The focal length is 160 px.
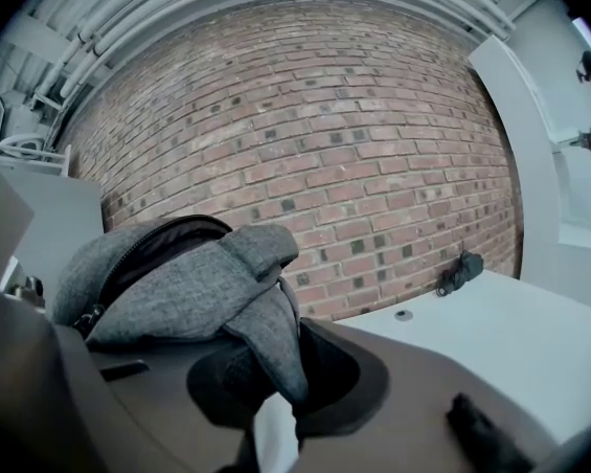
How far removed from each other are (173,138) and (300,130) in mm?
477

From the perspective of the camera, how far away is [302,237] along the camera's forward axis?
48.0 centimetres

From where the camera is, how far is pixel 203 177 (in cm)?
46.6

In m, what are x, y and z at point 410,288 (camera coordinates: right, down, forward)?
(0.425, 0.187, 0.492)

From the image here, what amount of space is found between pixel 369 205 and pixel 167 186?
702 mm

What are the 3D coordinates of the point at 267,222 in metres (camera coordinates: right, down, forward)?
(-0.087, -0.044, 0.480)

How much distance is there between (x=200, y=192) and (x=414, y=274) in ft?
2.634

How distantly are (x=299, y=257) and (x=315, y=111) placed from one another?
485mm

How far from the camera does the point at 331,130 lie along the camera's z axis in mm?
454

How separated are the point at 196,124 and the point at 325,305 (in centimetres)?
79.1

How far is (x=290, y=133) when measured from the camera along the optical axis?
0.454m

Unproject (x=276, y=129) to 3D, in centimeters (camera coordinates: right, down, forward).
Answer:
(-5.9, -34.5, 45.3)

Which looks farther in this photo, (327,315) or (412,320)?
(327,315)

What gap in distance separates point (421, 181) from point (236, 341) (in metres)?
0.664

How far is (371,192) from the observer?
18.39 inches

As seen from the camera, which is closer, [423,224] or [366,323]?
[366,323]

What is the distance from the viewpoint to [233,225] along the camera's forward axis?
0.478m

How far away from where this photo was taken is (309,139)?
455 mm

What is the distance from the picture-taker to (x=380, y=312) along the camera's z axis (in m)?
0.464

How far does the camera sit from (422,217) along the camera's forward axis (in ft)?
1.548
